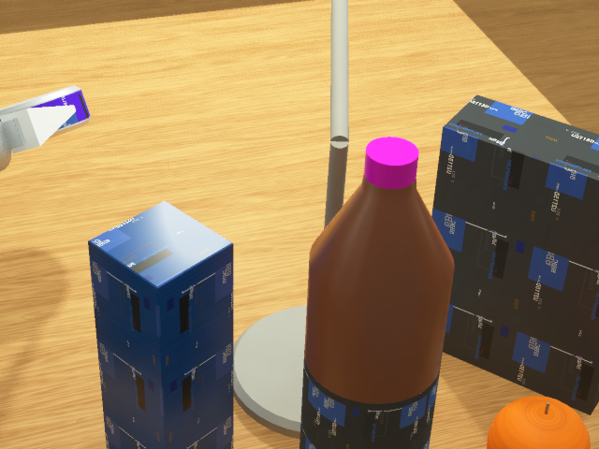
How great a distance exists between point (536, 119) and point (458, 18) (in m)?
0.641

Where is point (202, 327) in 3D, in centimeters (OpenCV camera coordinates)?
(-6.5, 7.0, 79.3)

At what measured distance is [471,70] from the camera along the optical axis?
138.8 cm

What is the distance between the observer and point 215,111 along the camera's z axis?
129.2cm

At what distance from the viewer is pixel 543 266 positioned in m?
0.886

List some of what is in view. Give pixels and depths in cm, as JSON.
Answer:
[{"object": "bottle", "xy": [376, 312], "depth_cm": 67.8}, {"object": "box", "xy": [543, 246], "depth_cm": 87.7}]

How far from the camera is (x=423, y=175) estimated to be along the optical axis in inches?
47.45

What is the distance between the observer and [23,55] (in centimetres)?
137.9

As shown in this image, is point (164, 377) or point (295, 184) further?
point (295, 184)

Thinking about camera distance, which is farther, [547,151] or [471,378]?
[471,378]

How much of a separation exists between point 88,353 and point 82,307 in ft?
0.195

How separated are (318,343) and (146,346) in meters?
0.129

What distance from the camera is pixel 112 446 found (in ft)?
2.891

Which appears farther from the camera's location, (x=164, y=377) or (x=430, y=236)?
(x=164, y=377)

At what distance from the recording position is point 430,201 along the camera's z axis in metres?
1.168

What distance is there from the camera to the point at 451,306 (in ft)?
3.142

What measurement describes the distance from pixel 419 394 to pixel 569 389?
9.77 inches

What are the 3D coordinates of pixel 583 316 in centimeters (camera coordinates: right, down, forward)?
(21.5, 7.0, 88.9)
